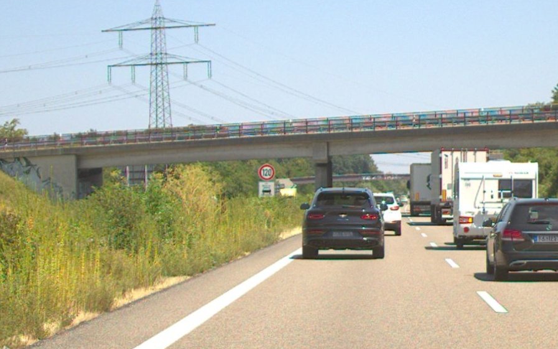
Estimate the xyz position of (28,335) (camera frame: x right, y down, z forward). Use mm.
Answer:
(-2469, 1583, 21212)

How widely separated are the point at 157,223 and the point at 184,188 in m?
4.92

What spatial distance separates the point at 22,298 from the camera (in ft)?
79.6

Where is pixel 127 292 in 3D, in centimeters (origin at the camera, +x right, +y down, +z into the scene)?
(-201, 156, 2851)

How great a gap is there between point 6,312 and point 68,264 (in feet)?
19.1

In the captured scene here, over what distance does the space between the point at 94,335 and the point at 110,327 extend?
47.5 inches

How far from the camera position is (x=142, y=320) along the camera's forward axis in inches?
999

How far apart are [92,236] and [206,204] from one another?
53.0ft

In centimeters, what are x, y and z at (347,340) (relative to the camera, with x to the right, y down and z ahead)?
(70, 170, 2197)

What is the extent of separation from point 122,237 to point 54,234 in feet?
18.1

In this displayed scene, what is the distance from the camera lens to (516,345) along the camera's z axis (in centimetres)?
2124

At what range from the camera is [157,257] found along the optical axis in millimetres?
35334

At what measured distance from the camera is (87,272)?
98.7 ft

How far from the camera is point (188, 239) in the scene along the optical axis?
4273cm

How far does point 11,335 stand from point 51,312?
2389mm

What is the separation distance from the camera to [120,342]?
21712 millimetres

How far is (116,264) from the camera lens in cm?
3100

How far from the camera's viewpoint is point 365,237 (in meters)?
49.5
